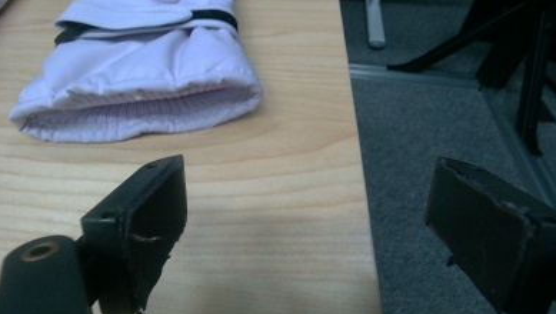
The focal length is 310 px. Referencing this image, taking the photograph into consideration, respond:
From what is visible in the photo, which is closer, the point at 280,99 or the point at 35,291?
the point at 35,291

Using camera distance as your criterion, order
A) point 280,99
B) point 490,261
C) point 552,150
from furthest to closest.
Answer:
point 552,150 > point 280,99 > point 490,261

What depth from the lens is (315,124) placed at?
0.169 m

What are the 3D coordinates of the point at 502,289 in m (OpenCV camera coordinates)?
(0.048, 0.028, 0.066)

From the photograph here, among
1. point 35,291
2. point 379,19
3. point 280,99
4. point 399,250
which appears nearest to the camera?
point 35,291

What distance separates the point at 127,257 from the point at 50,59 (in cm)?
14.4

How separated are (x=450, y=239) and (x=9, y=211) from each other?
168 millimetres

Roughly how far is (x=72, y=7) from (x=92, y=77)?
57 mm

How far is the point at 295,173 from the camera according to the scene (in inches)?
5.80

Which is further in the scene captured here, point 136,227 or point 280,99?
point 280,99

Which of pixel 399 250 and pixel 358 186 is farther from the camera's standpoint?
pixel 399 250

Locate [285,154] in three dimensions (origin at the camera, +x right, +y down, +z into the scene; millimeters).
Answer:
(4, -1, 155)

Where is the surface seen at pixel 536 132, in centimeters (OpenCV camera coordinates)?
(85.1, -8.2, 102.2)

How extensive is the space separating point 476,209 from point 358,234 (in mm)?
59

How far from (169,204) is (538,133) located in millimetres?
1363

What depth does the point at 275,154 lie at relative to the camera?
0.154 meters

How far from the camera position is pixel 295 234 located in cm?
12.6

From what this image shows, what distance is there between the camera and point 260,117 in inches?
6.76

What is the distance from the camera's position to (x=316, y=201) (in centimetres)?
13.7

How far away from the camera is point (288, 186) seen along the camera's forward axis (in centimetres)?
14.2

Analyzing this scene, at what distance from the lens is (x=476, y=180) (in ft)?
0.250

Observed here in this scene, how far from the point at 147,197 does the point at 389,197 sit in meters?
0.896

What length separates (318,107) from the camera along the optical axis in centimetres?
17.9
